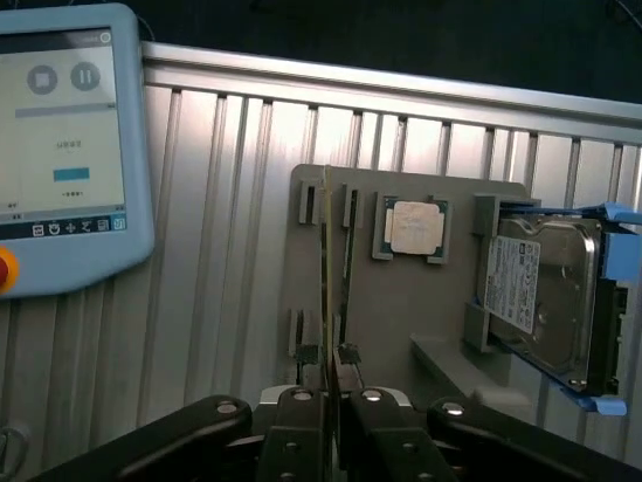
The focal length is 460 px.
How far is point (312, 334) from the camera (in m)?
0.392
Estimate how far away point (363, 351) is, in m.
0.394
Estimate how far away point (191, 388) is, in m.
0.401
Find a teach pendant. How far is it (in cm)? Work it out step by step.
Location: (26, 153)
Endpoints: (21, 9), (39, 295)
Size in pixels = sqrt((39 - 21)**2 + (295 - 9)**2) = 287 px
Physical size ~ 22.7 cm
Distance = focal length * physical size / size in pixels = 460 * 22.7 / 287 = 36.4 cm
